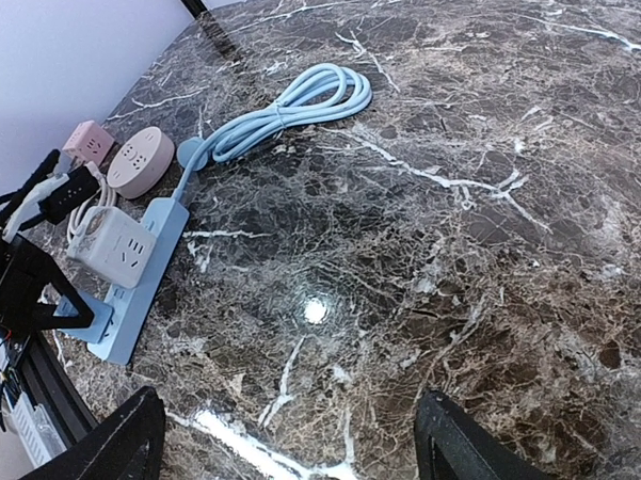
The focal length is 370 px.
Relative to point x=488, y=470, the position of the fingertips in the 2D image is higher.
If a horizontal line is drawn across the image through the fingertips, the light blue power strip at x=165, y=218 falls above it.
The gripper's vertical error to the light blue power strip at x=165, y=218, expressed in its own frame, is 54 mm down.
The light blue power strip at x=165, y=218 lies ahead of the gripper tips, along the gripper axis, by 249 mm.
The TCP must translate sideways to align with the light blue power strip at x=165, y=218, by 122 mm left.
